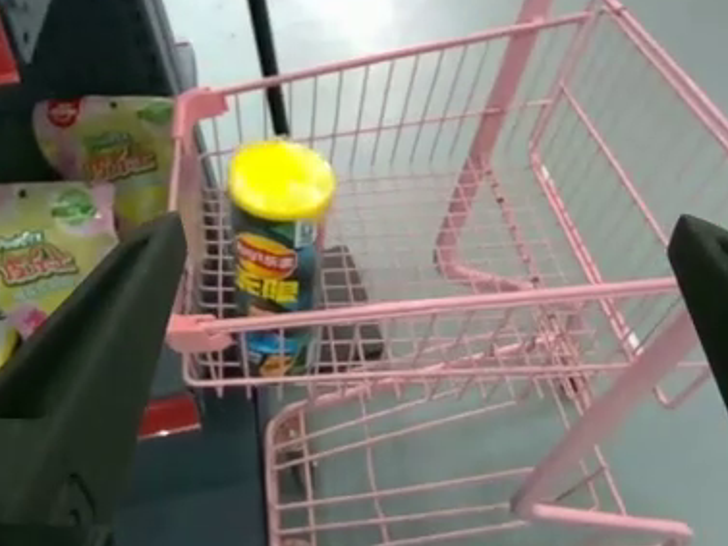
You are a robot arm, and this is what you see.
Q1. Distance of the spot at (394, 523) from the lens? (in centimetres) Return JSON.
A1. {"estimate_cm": 103.9}

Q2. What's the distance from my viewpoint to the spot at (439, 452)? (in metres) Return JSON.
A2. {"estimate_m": 1.134}

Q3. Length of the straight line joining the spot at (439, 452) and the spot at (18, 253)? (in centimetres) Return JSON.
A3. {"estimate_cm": 78.2}

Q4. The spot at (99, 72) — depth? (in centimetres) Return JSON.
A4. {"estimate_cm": 68.8}

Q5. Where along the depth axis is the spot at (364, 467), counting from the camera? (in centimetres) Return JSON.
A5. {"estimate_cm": 111.6}

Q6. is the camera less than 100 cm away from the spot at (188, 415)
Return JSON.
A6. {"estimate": true}

